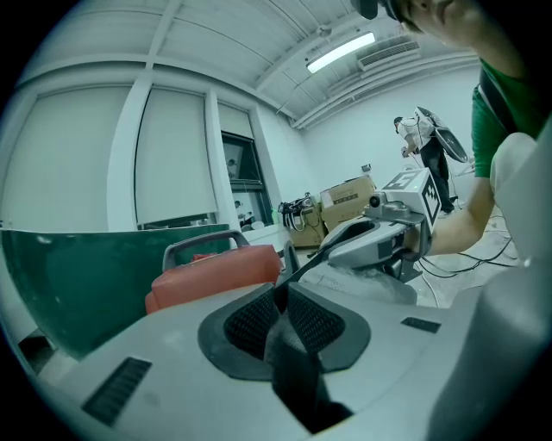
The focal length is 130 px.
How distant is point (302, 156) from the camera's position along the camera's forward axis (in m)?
2.561

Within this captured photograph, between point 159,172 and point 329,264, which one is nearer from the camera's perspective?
point 329,264

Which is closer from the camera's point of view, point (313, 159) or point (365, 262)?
point (365, 262)

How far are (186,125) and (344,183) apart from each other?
190.2cm

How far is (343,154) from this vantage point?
2.358m

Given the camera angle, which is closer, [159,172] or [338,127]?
[159,172]

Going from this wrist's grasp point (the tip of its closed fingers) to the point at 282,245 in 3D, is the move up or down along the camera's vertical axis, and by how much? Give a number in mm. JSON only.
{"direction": "down", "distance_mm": 267}

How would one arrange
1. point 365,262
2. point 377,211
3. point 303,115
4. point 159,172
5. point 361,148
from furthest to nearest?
point 303,115, point 361,148, point 159,172, point 377,211, point 365,262

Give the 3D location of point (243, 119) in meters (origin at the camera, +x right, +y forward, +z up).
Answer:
(-0.586, 1.841, 1.725)

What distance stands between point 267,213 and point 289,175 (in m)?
0.722

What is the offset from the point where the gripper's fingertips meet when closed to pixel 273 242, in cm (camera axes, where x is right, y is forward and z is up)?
(-6.2, 144.9, -20.7)

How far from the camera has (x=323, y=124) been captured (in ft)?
8.076

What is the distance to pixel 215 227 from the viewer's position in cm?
56.1

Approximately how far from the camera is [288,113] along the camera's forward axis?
2.308 meters

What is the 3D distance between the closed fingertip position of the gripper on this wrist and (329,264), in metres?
0.055

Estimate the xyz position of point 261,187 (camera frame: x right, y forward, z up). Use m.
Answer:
(-0.254, 1.957, 0.518)

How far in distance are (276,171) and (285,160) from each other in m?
0.412

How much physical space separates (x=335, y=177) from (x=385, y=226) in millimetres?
2802

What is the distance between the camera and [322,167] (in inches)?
105.47

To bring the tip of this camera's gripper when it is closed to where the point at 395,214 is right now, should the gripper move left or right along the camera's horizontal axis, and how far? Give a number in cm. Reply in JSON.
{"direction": "right", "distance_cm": 14.4}

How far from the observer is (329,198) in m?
1.296

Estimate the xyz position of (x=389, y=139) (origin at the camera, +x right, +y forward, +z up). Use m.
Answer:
(2.066, 1.755, 1.515)

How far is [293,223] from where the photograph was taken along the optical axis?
1607 millimetres

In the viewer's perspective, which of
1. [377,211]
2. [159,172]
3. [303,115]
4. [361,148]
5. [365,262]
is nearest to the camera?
[365,262]

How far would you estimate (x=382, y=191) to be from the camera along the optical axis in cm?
16.6

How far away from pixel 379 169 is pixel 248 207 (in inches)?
96.57

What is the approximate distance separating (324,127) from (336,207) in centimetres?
235.2
